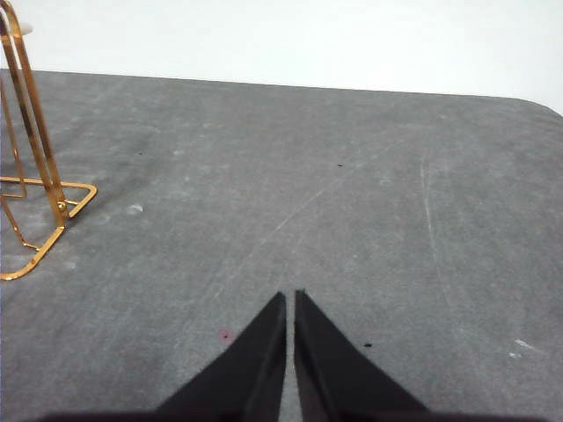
Pixel (x=20, y=132) sits deeper in the scene than pixel (x=97, y=323), by 22 centimeters.
Pixel (x=493, y=182) sits deeper in the scene than pixel (x=87, y=345), by 20 centimeters.
Pixel (x=473, y=336) sits deeper in the scene than pixel (x=69, y=367), by 3 centimeters.
Measured from the camera, pixel (x=39, y=270) is 29 centimeters away.
Measured point to point, pixel (x=20, y=132) and pixel (x=87, y=345) are 35 centimeters apart.
The straight-line distance between pixel (x=493, y=182) and pixel (x=39, y=270) is 43 centimeters.
